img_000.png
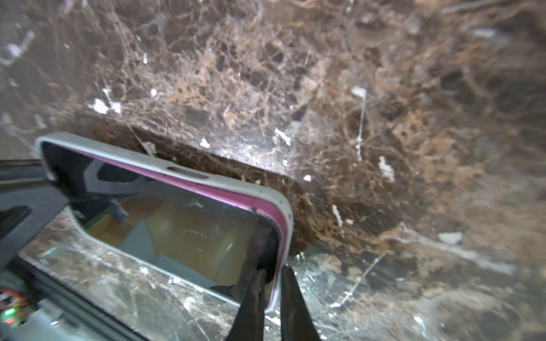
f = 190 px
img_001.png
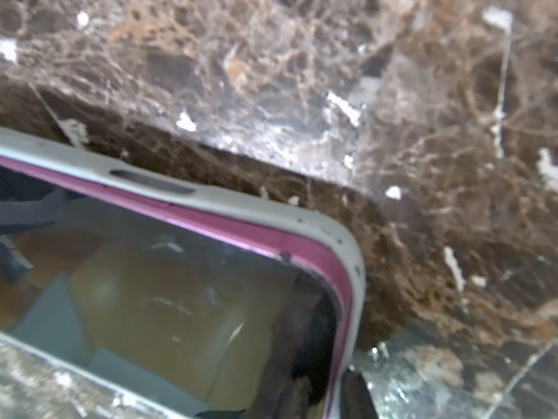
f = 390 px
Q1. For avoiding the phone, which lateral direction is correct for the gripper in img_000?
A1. Right

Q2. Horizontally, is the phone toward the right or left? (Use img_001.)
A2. Left

